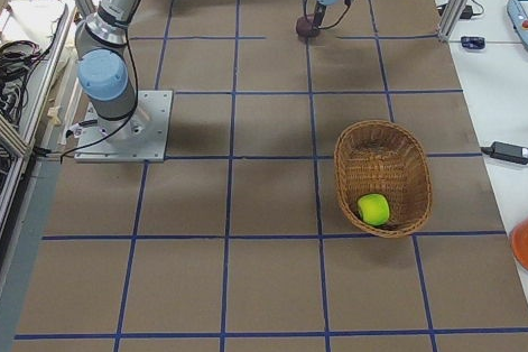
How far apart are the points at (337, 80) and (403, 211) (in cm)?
48.7
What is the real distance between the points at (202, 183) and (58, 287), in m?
0.433
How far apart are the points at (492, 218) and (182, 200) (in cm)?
82.5
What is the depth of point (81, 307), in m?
0.977
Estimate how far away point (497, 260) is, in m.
1.026
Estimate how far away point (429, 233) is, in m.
1.061
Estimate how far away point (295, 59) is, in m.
1.372
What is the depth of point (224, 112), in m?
1.262
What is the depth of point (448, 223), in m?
1.076
